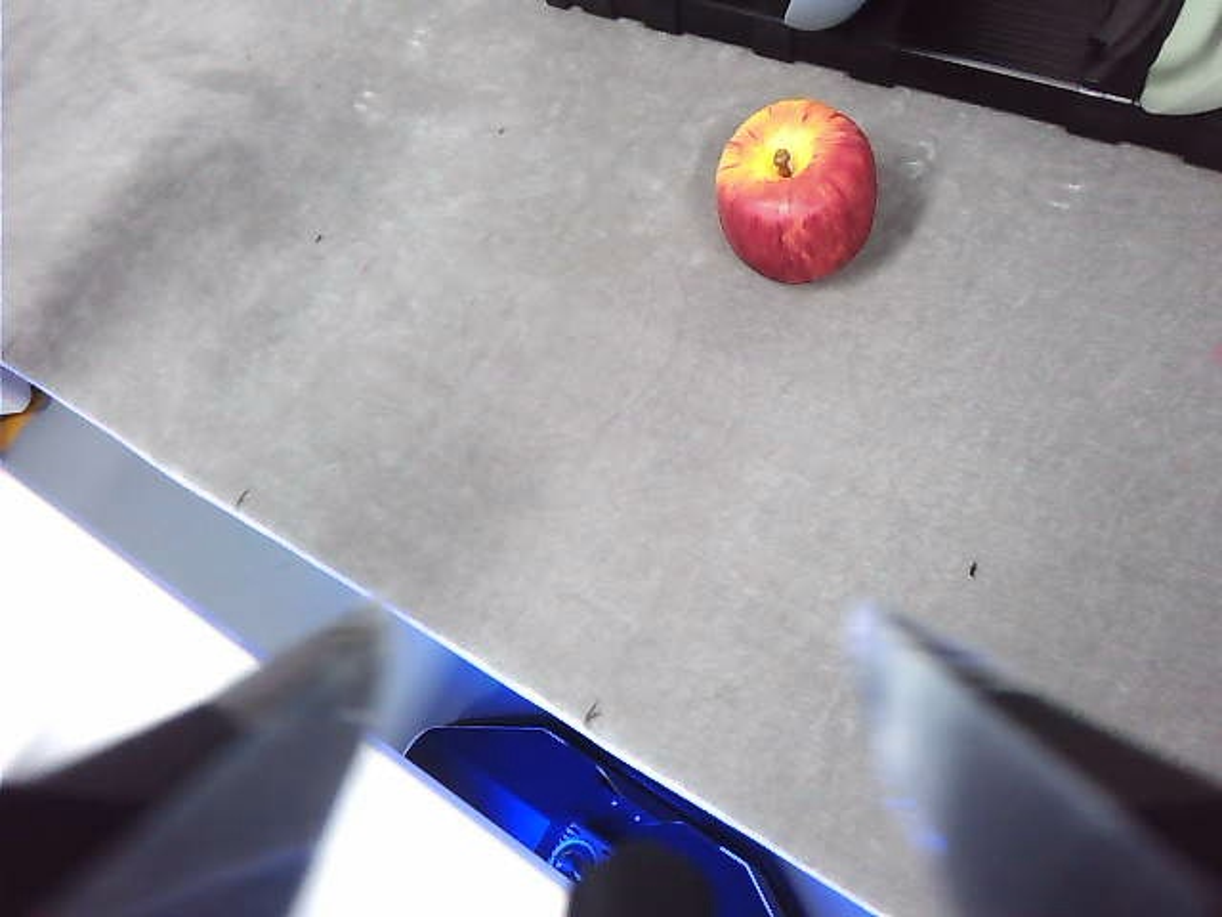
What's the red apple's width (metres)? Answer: 0.07 m.
